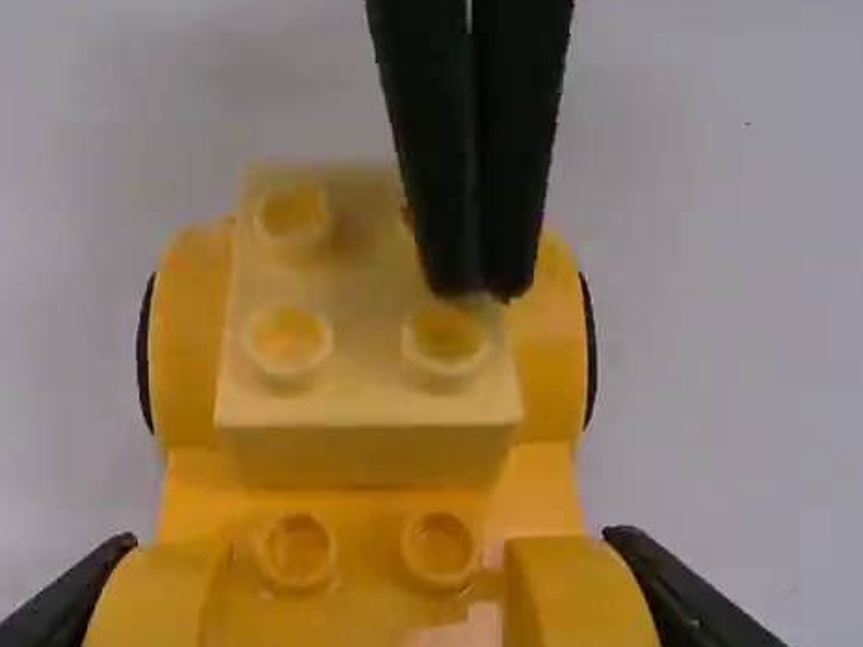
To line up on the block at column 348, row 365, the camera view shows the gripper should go up.
